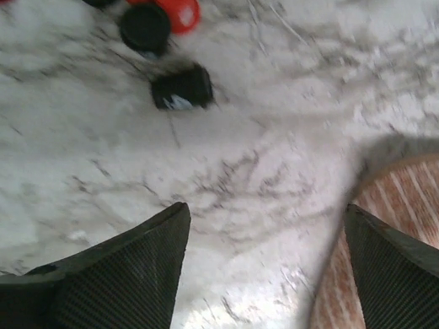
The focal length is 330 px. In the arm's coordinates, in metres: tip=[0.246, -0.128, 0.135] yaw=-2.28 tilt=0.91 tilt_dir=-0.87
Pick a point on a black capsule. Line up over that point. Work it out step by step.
Black capsule: at (181, 88)
Going straight down, the gripper lands at: (230, 193)
Gap right in the picture ≈ -0.039 m
Gap up in the picture ≈ 0.080 m
Picture right, in the arm's axes = (cos(yaw), sin(yaw)) = (cos(-2.28), sin(-2.28)) = (-0.651, -0.759)
Picture up, in the arm's axes = (-sin(yaw), cos(yaw)) = (0.759, -0.651)
Move = gap right × picture right + gap up × picture up = -0.039 × (-0.651, -0.759) + 0.080 × (0.759, -0.651) = (0.086, -0.022) m
Goal = tip + move = (0.246, -0.128) + (0.086, -0.022) = (0.332, -0.150) m
Distance to move = √(0.086² + (-0.022)²) = 0.089 m
Lined up before the move (within 0.02 m)? 0.089 ≥ 0.02, so no
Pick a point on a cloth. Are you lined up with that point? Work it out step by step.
Cloth: at (422, 219)
Going straight down, the gripper lands at: (230, 193)
Gap right in the picture ≈ 0.136 m
Gap up in the picture ≈ -0.017 m
Picture right, in the arm's axes = (cos(yaw), sin(yaw)) = (cos(-2.28), sin(-2.28)) = (-0.651, -0.759)
Picture up, in the arm's axes = (-sin(yaw), cos(yaw)) = (0.759, -0.651)
Move = gap right × picture right + gap up × picture up = 0.136 × (-0.651, -0.759) + (-0.017) × (0.759, -0.651) = (-0.101, -0.092) m
Goal = tip + move = (0.246, -0.128) + (-0.101, -0.092) = (0.145, -0.220) m
Distance to move = √((-0.101)² + (-0.092)²) = 0.137 m
Lined up (within 0.02 m)? 0.137 ≥ 0.02, so no
